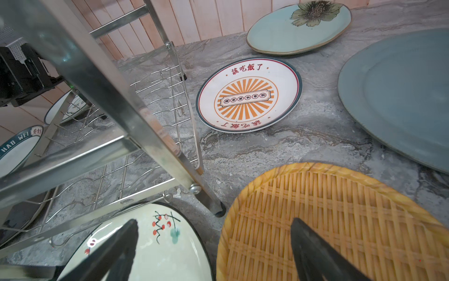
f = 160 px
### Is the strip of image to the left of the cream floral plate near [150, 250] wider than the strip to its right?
No

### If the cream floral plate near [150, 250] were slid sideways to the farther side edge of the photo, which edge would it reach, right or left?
Right

